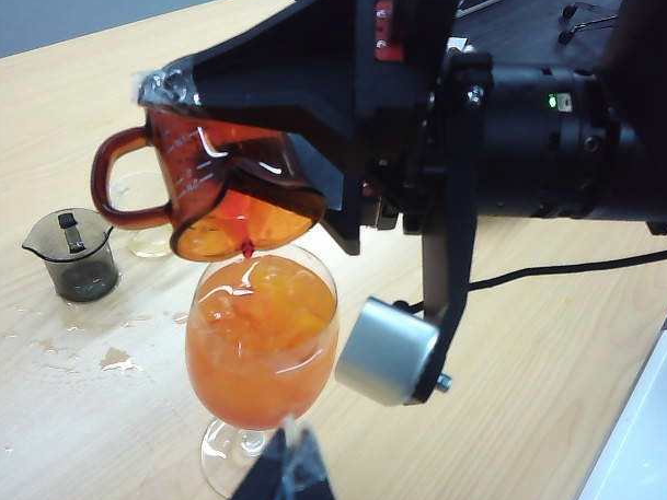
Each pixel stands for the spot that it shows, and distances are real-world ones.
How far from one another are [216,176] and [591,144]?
0.411 feet

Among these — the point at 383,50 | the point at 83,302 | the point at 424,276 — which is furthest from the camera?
the point at 83,302

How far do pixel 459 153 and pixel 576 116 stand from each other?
4.5 centimetres

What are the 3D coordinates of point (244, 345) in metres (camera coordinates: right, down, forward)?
(-0.039, 0.042, 0.219)

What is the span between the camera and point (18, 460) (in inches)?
13.70

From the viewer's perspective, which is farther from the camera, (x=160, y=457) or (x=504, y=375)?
(x=504, y=375)

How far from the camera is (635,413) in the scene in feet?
1.429

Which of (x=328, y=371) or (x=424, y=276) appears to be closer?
(x=424, y=276)

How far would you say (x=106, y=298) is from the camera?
0.442m

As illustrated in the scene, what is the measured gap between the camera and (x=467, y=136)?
0.156 metres

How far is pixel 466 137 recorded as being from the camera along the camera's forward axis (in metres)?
0.156

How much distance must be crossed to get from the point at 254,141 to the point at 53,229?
1.068 feet

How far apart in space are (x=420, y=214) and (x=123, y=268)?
361mm

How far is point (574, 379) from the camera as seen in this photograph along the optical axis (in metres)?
0.454

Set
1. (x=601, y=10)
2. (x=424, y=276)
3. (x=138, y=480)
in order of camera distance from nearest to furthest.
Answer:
(x=424, y=276) < (x=138, y=480) < (x=601, y=10)

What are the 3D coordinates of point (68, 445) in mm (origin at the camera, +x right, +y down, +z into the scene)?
(-189, 140, 359)

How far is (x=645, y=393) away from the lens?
0.449 meters

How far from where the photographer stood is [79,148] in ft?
1.838

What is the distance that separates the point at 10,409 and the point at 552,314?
0.479m

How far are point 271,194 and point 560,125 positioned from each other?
0.100m

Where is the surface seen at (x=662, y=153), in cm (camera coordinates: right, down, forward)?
(10.8, -3.2, 16.4)

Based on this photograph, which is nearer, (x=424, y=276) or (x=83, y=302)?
(x=424, y=276)

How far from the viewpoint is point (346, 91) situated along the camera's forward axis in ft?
0.508
